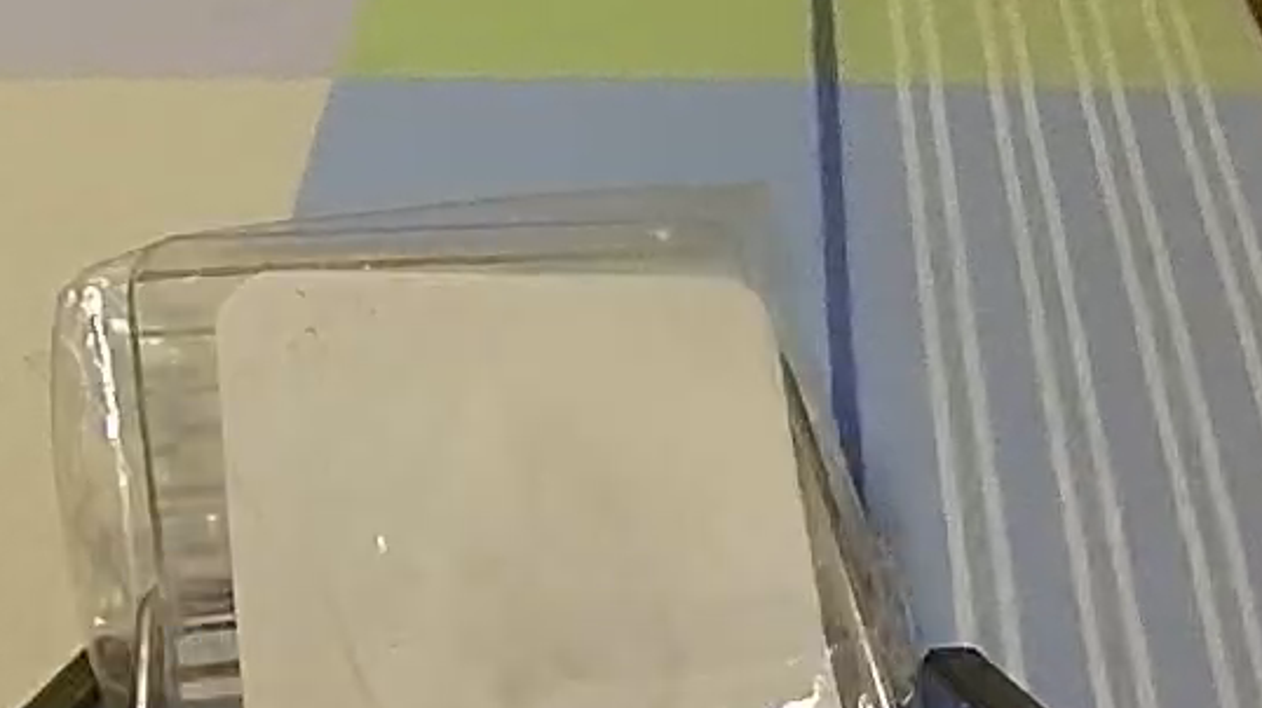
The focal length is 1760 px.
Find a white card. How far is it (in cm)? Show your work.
Location: (519, 547)
Edge pixels: (233, 591), (810, 542)
Span in pixels = √((810 − 233)² + (591 − 542)²) = 579 px
Physical span ≈ 4.4 cm
Depth = focal length × physical span ÷ span in pixels = 1760 × 4.4 ÷ 579 = 13.4 cm
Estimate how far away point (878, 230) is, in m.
0.241
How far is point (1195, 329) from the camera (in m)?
0.225
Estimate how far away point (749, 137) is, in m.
0.257
